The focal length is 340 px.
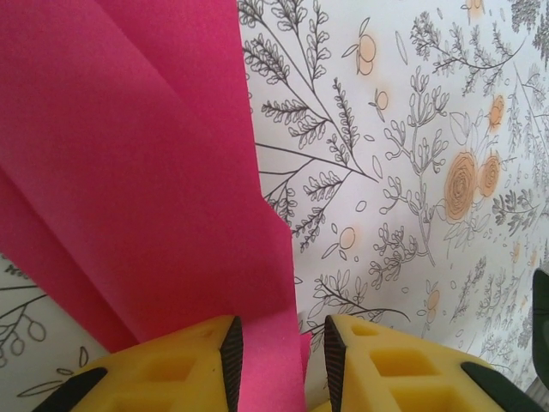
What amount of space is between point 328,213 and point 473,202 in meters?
0.129

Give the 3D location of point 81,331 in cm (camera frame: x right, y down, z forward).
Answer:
(-4.4, 2.8, 7.5)

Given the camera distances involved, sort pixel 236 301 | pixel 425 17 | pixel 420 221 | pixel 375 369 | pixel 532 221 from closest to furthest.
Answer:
pixel 375 369, pixel 236 301, pixel 425 17, pixel 420 221, pixel 532 221

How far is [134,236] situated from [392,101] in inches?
4.35

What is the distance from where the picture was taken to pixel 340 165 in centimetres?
12.0

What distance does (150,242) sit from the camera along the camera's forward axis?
0.070 metres

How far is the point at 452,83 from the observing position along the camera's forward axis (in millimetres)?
161

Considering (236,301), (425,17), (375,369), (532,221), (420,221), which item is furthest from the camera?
(532,221)

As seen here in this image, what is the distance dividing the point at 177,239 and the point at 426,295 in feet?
0.513

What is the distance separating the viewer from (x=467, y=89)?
0.562 ft

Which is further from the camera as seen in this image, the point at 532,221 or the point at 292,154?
the point at 532,221

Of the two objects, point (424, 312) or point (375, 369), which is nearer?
point (375, 369)

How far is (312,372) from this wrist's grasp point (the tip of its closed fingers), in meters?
0.050

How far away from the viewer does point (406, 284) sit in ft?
0.544

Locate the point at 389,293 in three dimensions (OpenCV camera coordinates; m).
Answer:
(0.052, 0.041, 0.156)

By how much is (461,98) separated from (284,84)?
0.387 feet

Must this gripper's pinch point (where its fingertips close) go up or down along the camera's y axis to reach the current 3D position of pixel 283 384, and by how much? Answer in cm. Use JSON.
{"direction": "down", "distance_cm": 2.3}

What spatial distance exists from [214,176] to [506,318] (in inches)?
12.60

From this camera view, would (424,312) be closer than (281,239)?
No

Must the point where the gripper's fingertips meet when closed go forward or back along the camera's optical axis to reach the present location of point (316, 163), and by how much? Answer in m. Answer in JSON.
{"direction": "forward", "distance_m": 0.019}

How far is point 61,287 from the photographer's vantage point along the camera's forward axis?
6.7cm

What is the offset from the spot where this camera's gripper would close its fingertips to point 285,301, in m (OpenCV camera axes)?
(0.000, -0.006, 0.005)

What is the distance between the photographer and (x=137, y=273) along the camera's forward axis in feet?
0.231

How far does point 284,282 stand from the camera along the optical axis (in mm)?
96

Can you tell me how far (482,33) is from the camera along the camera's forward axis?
0.172 m

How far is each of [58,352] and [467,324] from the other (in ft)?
0.801

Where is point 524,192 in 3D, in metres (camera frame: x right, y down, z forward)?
(0.195, -0.011, 0.260)
